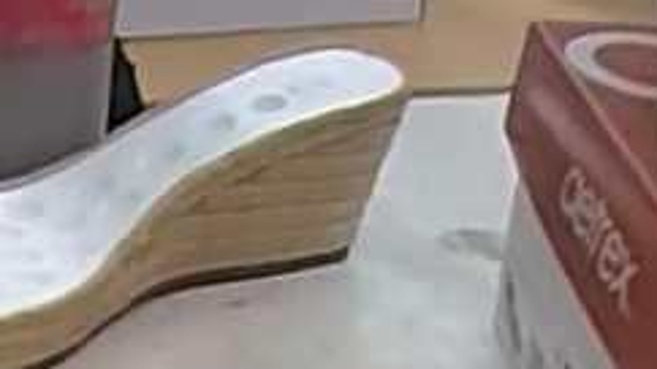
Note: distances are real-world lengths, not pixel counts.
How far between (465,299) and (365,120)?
2.90 inches

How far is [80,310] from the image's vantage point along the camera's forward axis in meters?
0.478

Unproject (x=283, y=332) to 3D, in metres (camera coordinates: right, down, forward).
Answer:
(-0.015, 0.048, 0.525)

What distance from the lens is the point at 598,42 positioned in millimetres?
485

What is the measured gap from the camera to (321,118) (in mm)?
534

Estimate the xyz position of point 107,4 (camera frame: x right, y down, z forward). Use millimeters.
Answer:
(-76, -62, 547)

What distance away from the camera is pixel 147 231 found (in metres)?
0.511

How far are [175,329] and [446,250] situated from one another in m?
0.120

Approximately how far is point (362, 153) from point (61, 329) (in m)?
0.131

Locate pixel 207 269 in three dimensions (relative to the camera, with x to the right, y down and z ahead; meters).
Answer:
(-0.041, 0.029, 0.547)

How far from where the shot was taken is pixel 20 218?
0.526 meters

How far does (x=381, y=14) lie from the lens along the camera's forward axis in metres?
0.834

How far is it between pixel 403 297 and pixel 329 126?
0.068 meters

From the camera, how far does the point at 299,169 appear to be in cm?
53.9

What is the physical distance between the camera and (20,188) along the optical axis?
538 mm

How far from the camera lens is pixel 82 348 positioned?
494mm

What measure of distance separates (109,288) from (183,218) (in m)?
0.046

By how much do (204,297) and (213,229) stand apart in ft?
0.085
